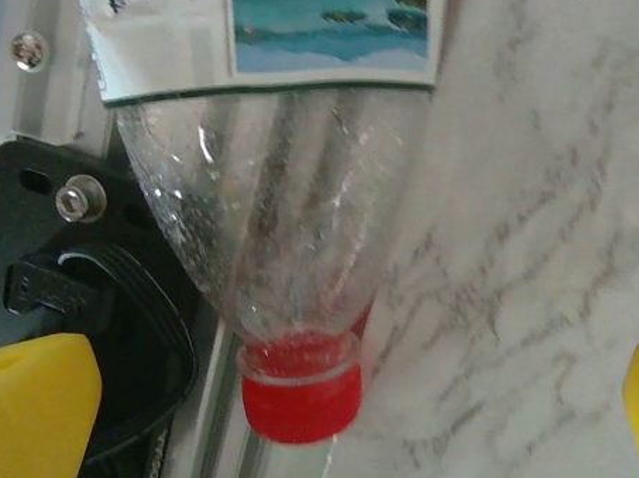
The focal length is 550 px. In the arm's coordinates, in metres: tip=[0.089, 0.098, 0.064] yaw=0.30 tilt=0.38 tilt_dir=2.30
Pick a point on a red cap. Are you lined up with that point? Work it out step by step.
Red cap: pixel (301, 378)
Where the gripper would land: (395, 268)
Error right in the picture ≈ -0.020 m
Error up in the picture ≈ -0.020 m
Picture right, in the arm's axes = (cos(yaw), sin(yaw)) = (cos(0.30), sin(0.30)) = (0.955, 0.296)
Picture up, in the arm's axes = (-sin(yaw), cos(yaw)) = (-0.296, 0.955)
Move = error right * picture right + error up * picture up = -0.020 * (0.955, 0.296) + (-0.020) * (-0.296, 0.955) = (-0.013, -0.025) m
Goal = tip + move = (0.089, 0.098) + (-0.013, -0.025) = (0.076, 0.073) m
Length of the move = sqrt((-0.013)^2 + (-0.025)^2) = 0.028 m
Lined up (within 0.02 m)? 0.028 >= 0.02, so no
